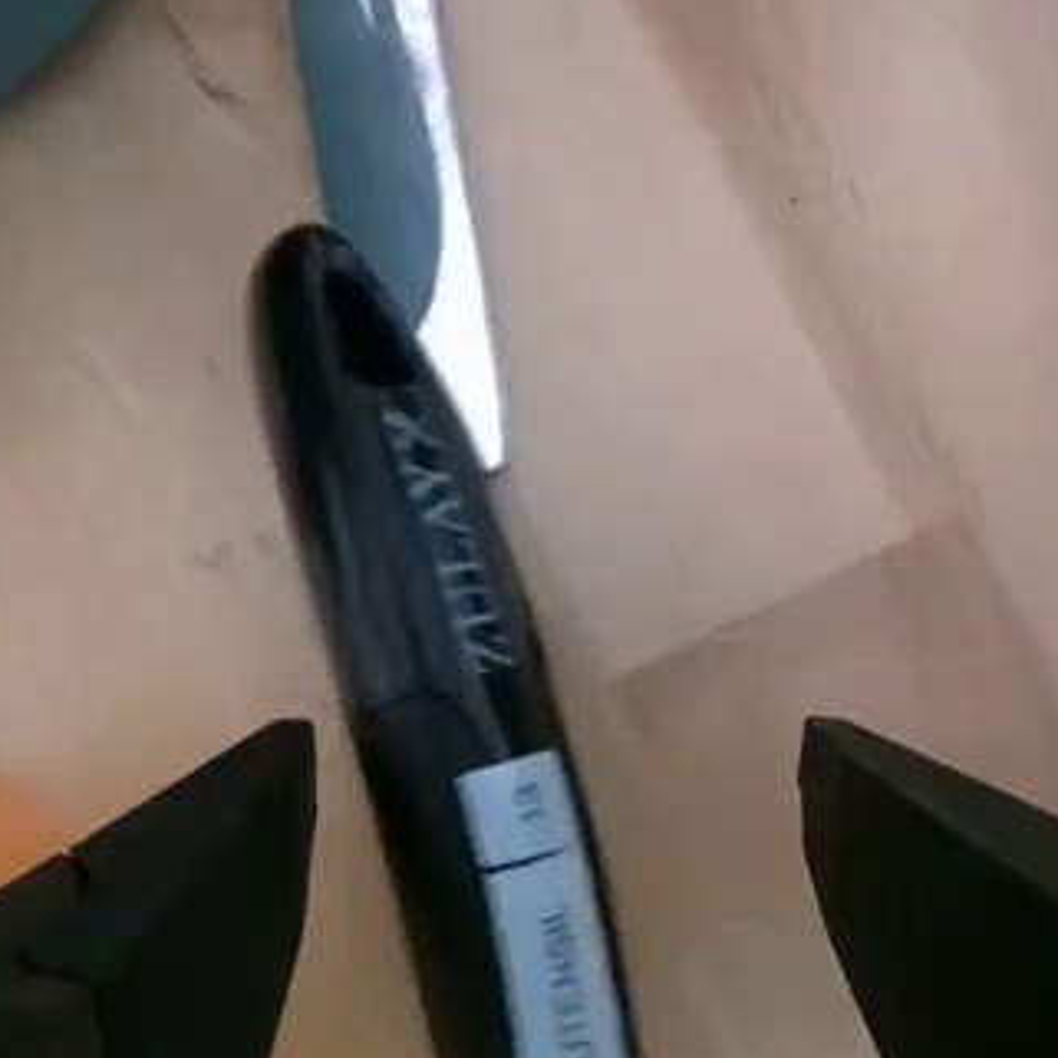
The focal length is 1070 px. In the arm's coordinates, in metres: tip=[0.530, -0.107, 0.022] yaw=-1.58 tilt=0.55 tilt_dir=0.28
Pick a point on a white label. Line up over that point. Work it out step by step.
White label: at (548, 954)
Where the gripper would land: (565, 776)
Error right in the picture ≈ -0.002 m
Error up in the picture ≈ -0.017 m
Picture right, in the arm's axes = (cos(yaw), sin(yaw)) = (cos(-1.58), sin(-1.58)) = (-0.009, -1.000)
Picture up, in the arm's axes = (-sin(yaw), cos(yaw)) = (1.000, -0.009)
Move = error right × picture right + error up × picture up = -0.002 × (-0.009, -1.000) + (-0.017) × (1.000, -0.009) = (-0.017, 0.002) m
Goal = tip + move = (0.530, -0.107) + (-0.017, 0.002) = (0.513, -0.105) m
Distance to move = √((-0.017)² + 0.002²) = 0.017 m
Lined up to begin with (within 0.02 m)? 0.017 < 0.02, so yes
